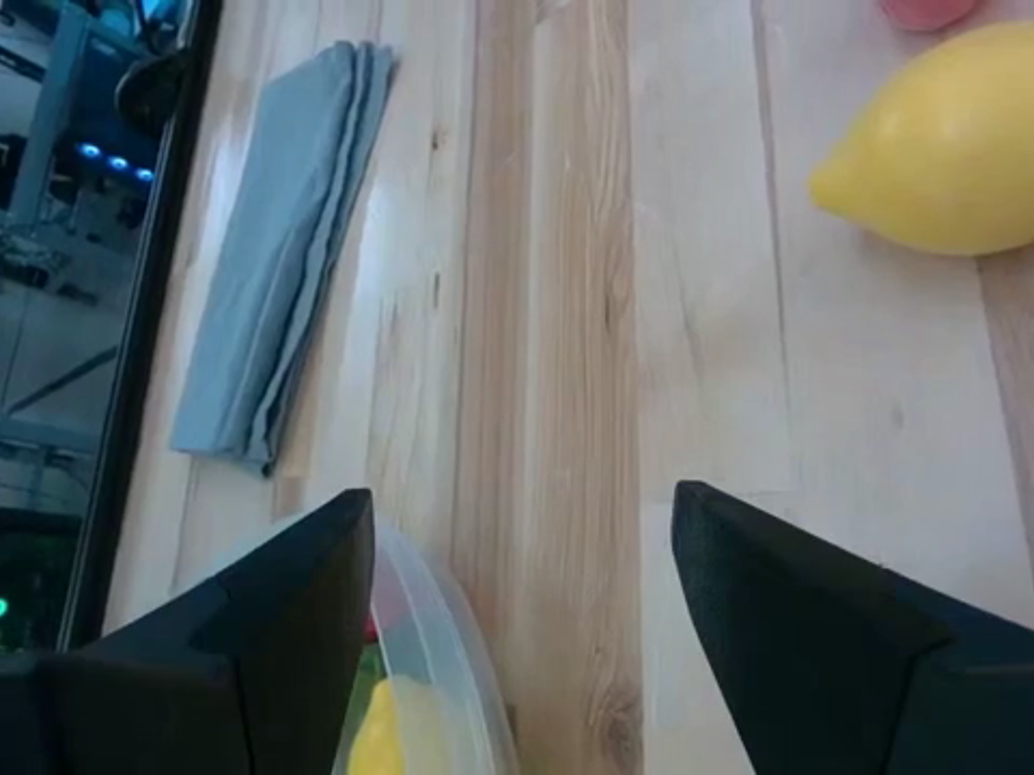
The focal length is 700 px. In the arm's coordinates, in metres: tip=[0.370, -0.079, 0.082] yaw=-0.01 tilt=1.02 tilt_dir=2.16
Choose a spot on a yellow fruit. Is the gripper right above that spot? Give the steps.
Yellow fruit: at (987, 149)
Going straight down, the gripper lands at: (762, 588)
Offset right in the image ~ 0.071 m
Offset up in the image ~ 0.069 m
Image right, in the arm's axes = (cos(yaw), sin(yaw)) = (cos(-0.01), sin(-0.01)) = (1.000, -0.010)
Image up, in the arm's axes = (-sin(yaw), cos(yaw)) = (0.010, 1.000)
Move = offset right * image right + offset up * image up = 0.071 * (1.000, -0.010) + 0.069 * (0.010, 1.000) = (0.072, 0.068) m
Target = tip + move = (0.370, -0.079) + (0.072, 0.068) = (0.442, -0.011) m
Length of the move = sqrt(0.072**2 + 0.068**2) = 0.099 m
Lined up (within 0.02 m)? 0.099 >= 0.02, so no
